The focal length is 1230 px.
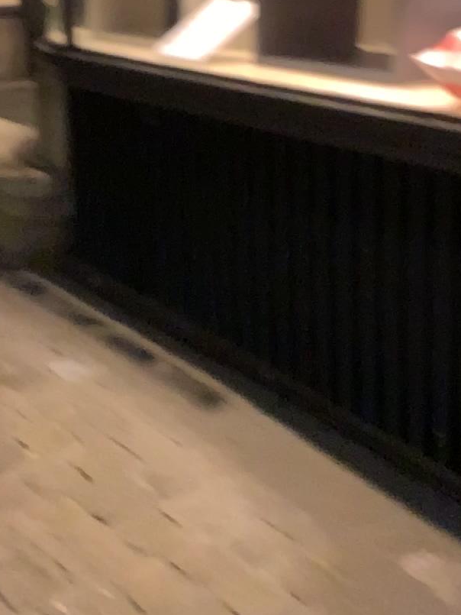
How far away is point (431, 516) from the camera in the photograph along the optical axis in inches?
83.5

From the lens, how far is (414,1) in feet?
8.01

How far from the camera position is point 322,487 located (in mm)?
2211

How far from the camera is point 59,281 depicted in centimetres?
304

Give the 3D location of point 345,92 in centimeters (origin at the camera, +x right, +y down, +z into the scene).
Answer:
(22, -42, 236)

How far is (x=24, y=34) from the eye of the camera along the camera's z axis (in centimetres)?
372

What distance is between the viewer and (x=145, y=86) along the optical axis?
2.72 m

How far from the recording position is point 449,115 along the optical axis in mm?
2109

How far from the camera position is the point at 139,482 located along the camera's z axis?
2.16 metres

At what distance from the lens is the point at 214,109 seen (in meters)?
2.59
